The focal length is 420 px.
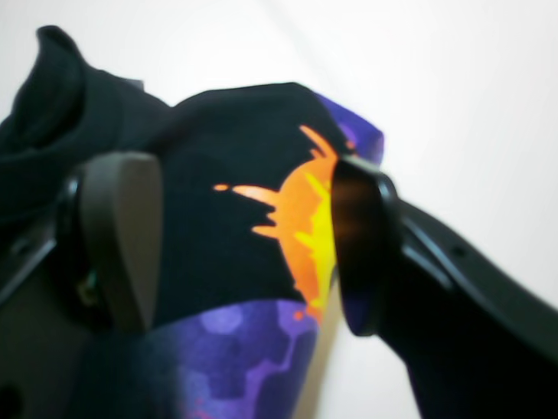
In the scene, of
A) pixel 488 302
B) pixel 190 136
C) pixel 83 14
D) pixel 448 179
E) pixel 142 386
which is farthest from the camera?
pixel 83 14

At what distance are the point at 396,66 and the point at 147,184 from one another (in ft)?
0.926

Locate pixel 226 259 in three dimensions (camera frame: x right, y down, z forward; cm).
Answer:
(-2.1, 1.9, 16.1)

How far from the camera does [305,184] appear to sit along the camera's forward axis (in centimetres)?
18.5

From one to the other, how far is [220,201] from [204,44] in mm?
230

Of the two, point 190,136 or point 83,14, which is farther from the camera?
point 83,14

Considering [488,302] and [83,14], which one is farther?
[83,14]

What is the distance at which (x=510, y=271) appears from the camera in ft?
0.753

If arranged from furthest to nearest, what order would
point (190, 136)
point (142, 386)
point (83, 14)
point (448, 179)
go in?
1. point (83, 14)
2. point (448, 179)
3. point (190, 136)
4. point (142, 386)

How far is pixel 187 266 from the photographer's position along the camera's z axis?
157 mm

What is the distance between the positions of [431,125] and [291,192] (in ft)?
0.515

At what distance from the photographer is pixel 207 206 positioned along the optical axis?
169mm

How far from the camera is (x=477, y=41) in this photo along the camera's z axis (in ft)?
1.146

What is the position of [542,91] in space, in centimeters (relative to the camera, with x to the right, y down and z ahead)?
(18.5, -8.3, 31.3)

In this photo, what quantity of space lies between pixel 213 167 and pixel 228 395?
0.091 meters

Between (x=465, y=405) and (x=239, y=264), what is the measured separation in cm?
10.3

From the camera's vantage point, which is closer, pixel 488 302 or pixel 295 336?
pixel 488 302

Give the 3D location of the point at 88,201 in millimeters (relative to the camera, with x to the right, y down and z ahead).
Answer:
(-37, -2, 78)

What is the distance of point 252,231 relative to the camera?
0.168 metres

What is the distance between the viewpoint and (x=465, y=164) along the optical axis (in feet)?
0.896

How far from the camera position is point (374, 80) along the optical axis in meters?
0.322

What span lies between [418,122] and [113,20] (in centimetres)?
28.3

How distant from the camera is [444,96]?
1.019ft
